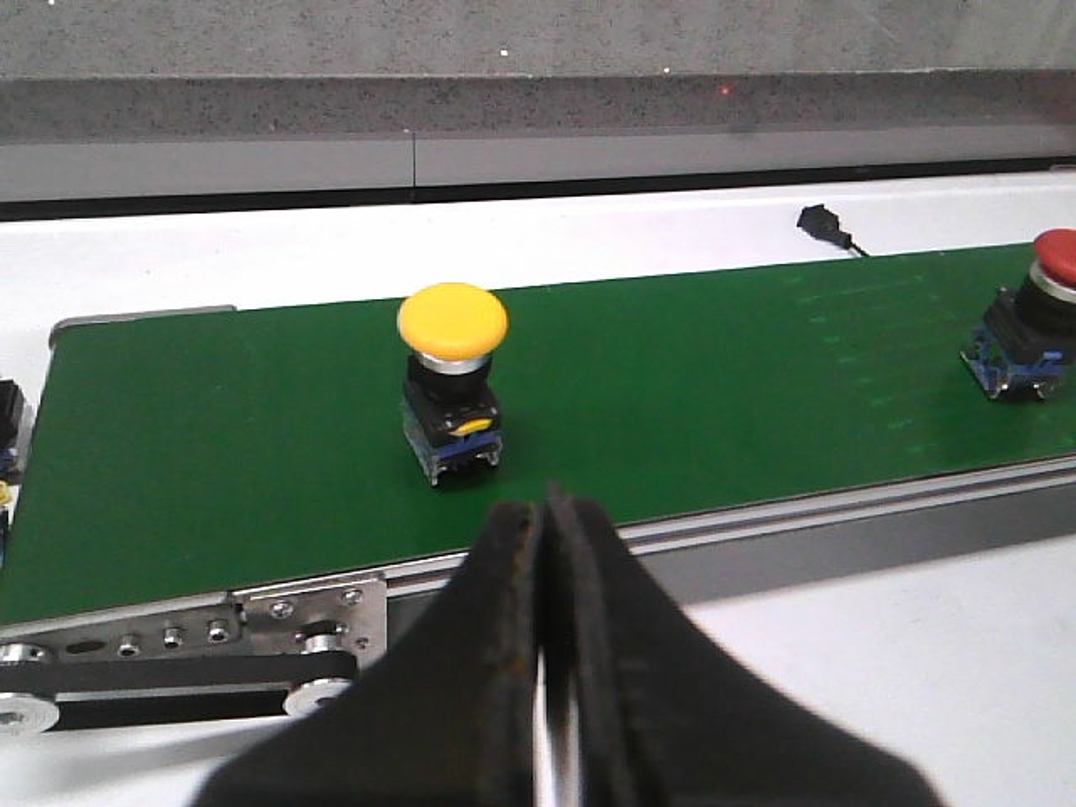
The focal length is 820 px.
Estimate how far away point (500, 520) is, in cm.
11.4
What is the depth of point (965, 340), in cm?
41.7
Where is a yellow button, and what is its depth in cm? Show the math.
Pixel: (454, 320)
Endpoints: (397, 321), (506, 321)
Span in the image = 506 - 397 = 109 px
True span ≈ 3.9 cm
Distance = focal length · true span / span in the image = 820 · 3.9 / 109 = 29.3 cm
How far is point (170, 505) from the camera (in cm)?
31.0
